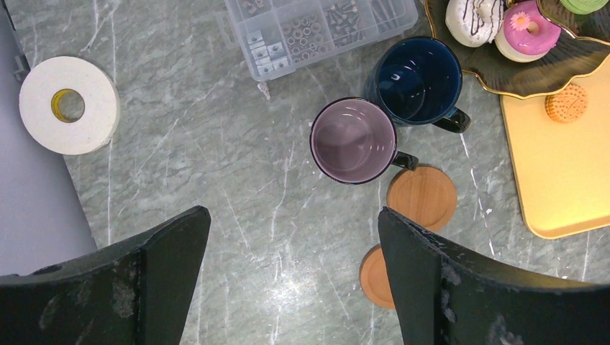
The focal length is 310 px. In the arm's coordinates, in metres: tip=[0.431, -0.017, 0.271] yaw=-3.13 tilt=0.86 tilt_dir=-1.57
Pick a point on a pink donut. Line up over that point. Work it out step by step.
Pink donut: pixel (532, 44)
Spot straight below the gripper: (297, 181)
Offset right in the picture ~ 0.271 m
Offset up in the picture ~ 0.165 m
Picture right, in the arm's axes = (cos(yaw), sin(yaw)) = (cos(-3.13), sin(-3.13)) = (-1.000, -0.012)
Picture up, in the arm's axes = (-sin(yaw), cos(yaw)) = (0.012, -1.000)
Move = offset right * picture right + offset up * picture up = 0.271 * (-1.000, -0.012) + 0.165 * (0.012, -1.000) = (-0.269, -0.168) m
Goal = tip + move = (0.431, -0.017) + (-0.269, -0.168) = (0.162, -0.185) m
Distance to move = sqrt((-0.269)**2 + (-0.168)**2) = 0.317 m
Lined up before the move (within 0.02 m)? 0.317 >= 0.02, so no
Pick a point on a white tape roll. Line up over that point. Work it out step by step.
White tape roll: pixel (64, 75)
Spot straight below the gripper: (297, 181)
Offset right in the picture ~ -0.292 m
Offset up in the picture ~ 0.130 m
Picture right, in the arm's axes = (cos(yaw), sin(yaw)) = (cos(-3.13), sin(-3.13)) = (-1.000, -0.012)
Picture up, in the arm's axes = (-sin(yaw), cos(yaw)) = (0.012, -1.000)
Move = offset right * picture right + offset up * picture up = -0.292 * (-1.000, -0.012) + 0.130 * (0.012, -1.000) = (0.294, -0.126) m
Goal = tip + move = (0.431, -0.017) + (0.294, -0.126) = (0.725, -0.143) m
Distance to move = sqrt(0.294**2 + (-0.126)**2) = 0.320 m
Lined up before the move (within 0.02 m)? 0.320 >= 0.02, so no
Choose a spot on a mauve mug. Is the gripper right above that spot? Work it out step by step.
Mauve mug: pixel (352, 138)
Spot straight below the gripper: (297, 181)
Offset right in the picture ~ 0.070 m
Offset up in the picture ~ 0.057 m
Picture right, in the arm's axes = (cos(yaw), sin(yaw)) = (cos(-3.13), sin(-3.13)) = (-1.000, -0.012)
Picture up, in the arm's axes = (-sin(yaw), cos(yaw)) = (0.012, -1.000)
Move = offset right * picture right + offset up * picture up = 0.070 * (-1.000, -0.012) + 0.057 * (0.012, -1.000) = (-0.069, -0.058) m
Goal = tip + move = (0.431, -0.017) + (-0.069, -0.058) = (0.362, -0.075) m
Distance to move = sqrt((-0.069)**2 + (-0.058)**2) = 0.090 m
Lined up (within 0.02 m)? 0.090 >= 0.02, so no
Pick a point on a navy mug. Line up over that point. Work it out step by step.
Navy mug: pixel (413, 80)
Spot straight below the gripper: (297, 181)
Offset right in the picture ~ 0.144 m
Offset up in the picture ~ 0.129 m
Picture right, in the arm's axes = (cos(yaw), sin(yaw)) = (cos(-3.13), sin(-3.13)) = (-1.000, -0.012)
Picture up, in the arm's axes = (-sin(yaw), cos(yaw)) = (0.012, -1.000)
Move = offset right * picture right + offset up * picture up = 0.144 * (-1.000, -0.012) + 0.129 * (0.012, -1.000) = (-0.142, -0.131) m
Goal = tip + move = (0.431, -0.017) + (-0.142, -0.131) = (0.289, -0.148) m
Distance to move = sqrt((-0.142)**2 + (-0.131)**2) = 0.193 m
Lined up before the move (within 0.02 m)? 0.193 >= 0.02, so no
